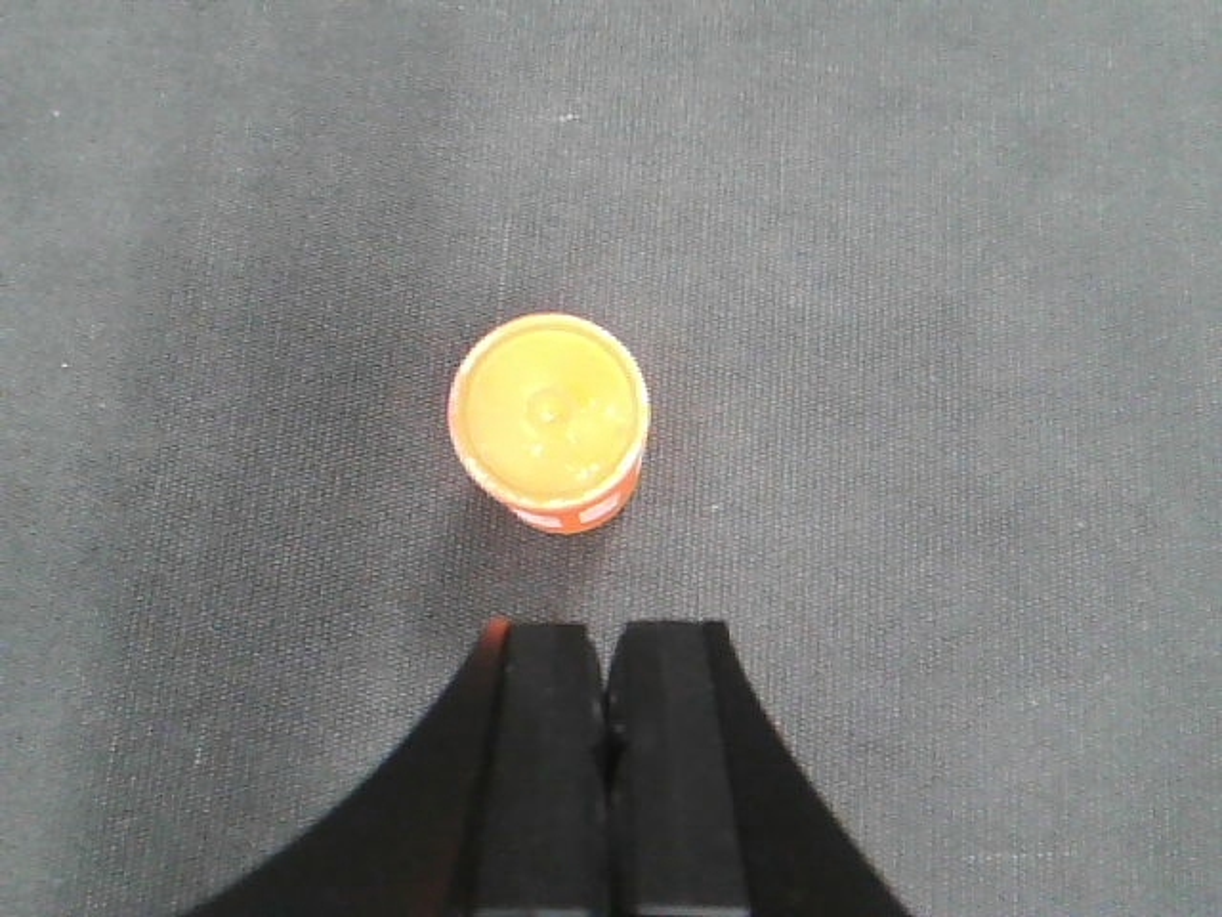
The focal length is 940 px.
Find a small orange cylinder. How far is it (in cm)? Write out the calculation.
Location: (548, 400)
Edges: (449, 423), (648, 423)
Size in the image = 648 − 449 = 199 px
Actual size ≈ 4.6 cm
Distance = focal length × actual size ÷ size in the image = 940 × 4.6 ÷ 199 = 21.7 cm
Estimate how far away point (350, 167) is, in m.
0.311
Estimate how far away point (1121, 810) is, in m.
0.265
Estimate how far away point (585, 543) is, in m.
0.285
